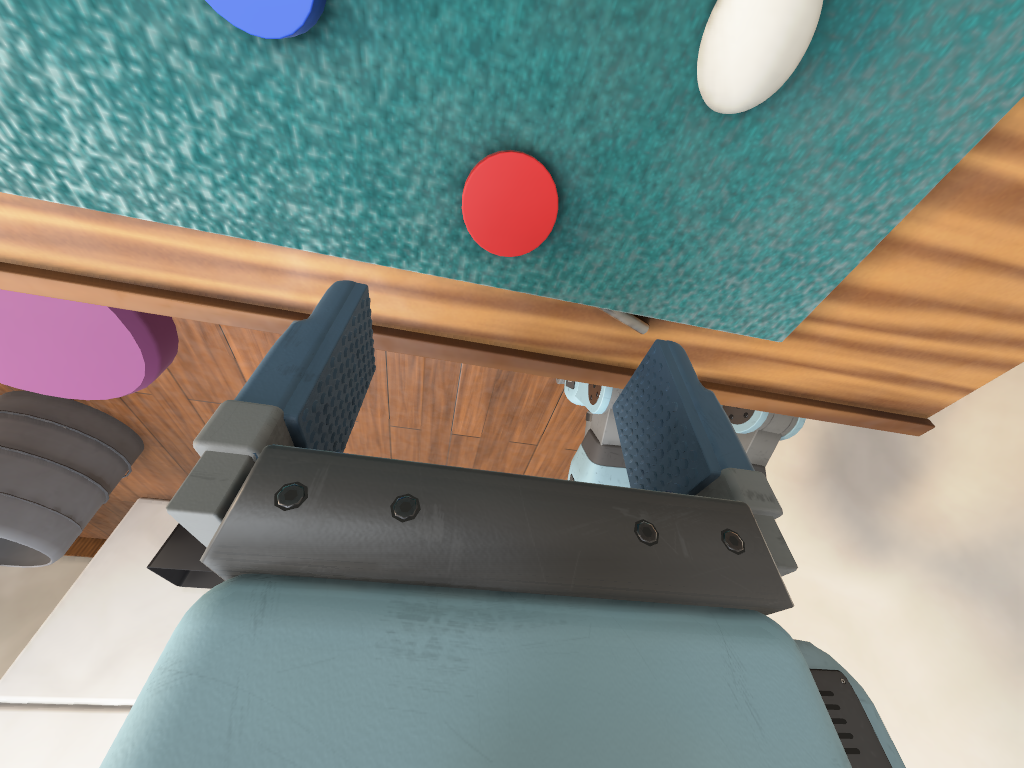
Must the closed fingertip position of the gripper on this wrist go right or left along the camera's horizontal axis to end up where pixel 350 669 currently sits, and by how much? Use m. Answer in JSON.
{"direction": "left", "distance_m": 0.019}

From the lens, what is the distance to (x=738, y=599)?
62mm

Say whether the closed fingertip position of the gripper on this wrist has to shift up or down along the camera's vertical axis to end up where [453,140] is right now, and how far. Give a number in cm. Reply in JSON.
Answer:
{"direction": "up", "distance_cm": 13.0}

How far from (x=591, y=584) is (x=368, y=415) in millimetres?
1687

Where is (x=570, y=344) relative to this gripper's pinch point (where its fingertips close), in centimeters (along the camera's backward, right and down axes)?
(-20.2, 5.5, -2.6)

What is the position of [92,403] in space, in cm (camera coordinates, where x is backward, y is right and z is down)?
(-157.4, -182.1, 8.5)

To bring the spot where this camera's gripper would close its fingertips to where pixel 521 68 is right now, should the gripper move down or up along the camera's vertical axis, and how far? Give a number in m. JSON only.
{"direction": "up", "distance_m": 0.151}

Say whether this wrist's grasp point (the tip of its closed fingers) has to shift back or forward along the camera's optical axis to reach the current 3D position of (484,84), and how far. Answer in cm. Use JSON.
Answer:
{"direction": "forward", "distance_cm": 5.9}

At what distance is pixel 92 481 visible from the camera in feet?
5.046

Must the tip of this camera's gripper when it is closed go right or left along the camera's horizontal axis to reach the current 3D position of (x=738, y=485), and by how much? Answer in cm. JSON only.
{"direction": "right", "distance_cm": 5.4}

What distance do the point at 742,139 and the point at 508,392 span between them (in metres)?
1.302

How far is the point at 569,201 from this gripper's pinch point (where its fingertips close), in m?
0.152

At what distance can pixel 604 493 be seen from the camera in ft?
0.230

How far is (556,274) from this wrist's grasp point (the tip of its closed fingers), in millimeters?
160

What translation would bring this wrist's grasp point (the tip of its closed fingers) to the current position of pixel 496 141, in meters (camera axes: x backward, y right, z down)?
(-0.078, -0.008, -0.129)

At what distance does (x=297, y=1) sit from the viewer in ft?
0.521

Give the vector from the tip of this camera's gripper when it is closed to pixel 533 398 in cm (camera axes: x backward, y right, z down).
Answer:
(-138.3, 9.1, 7.1)

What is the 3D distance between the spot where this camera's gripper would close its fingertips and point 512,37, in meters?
0.165

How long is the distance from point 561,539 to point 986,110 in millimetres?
331

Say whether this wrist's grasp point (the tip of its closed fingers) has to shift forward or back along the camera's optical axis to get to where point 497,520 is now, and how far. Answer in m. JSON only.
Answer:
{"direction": "back", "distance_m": 0.069}
